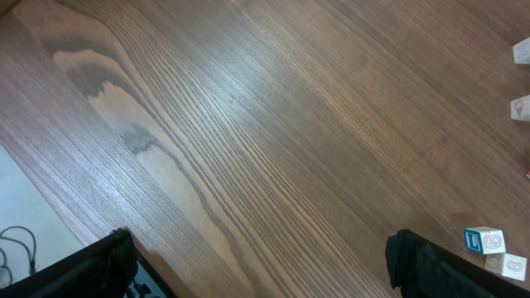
The depth of the blue-sided cube at (x=485, y=240) is 35.8 centimetres.
With respect to the fingers, the blue-sided cube at (x=485, y=240) is located on the right.
